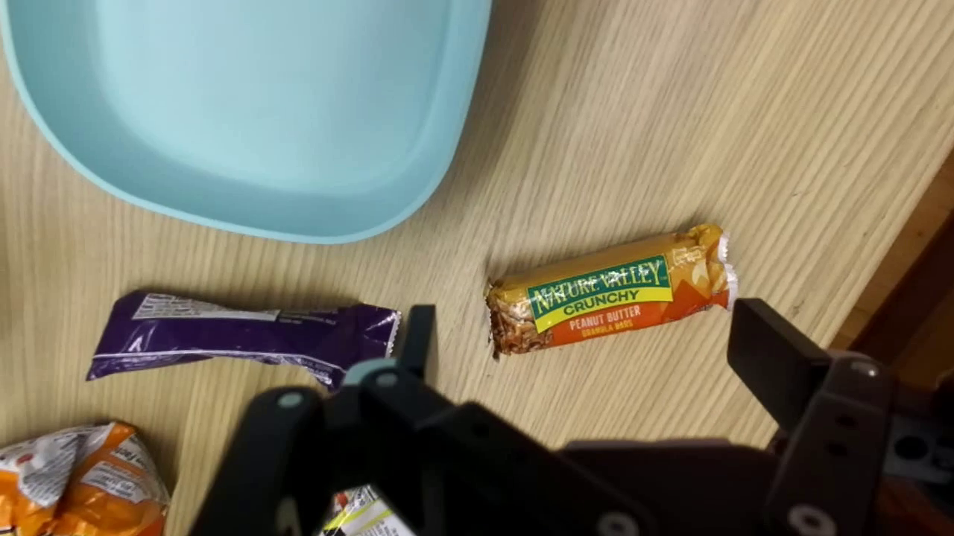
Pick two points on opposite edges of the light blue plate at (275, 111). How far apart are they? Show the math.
Physical size ≈ 17.7 cm
Edges: (36, 122), (464, 122)
Size in pixels = 464 − 36 = 428 px
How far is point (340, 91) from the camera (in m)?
0.249
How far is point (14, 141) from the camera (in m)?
0.258
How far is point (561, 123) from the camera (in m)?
0.256
